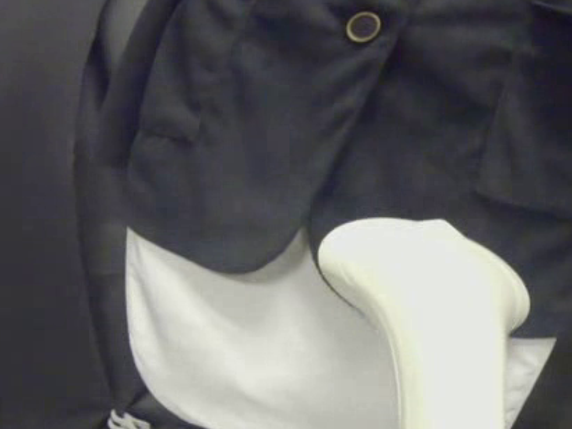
Input: Depth reading at the white garment located at (251, 362)? Report lengths in centimetres. Leave out the unit.
Output: 32.1
Input: The black jacket located at (446, 84) is how far from the camera? Report lengths in centimetres. Leave out the unit.
Output: 24.3
Input: Depth of pixel (565, 134) from the viewer? Report lengths in centimetres. Leave out the unit.
Output: 22.1
Input: The round button located at (363, 25) is how far from the camera? Report lengths in centimetres. Leave out the unit.
Output: 25.0
Input: Tell which is farther away: pixel (565, 240) or pixel (180, 128).
Output: pixel (180, 128)
Input: I want to know how far pixel (528, 110) is from the camera. Report lengths in centimetres. Leave out the unit.
Output: 22.7
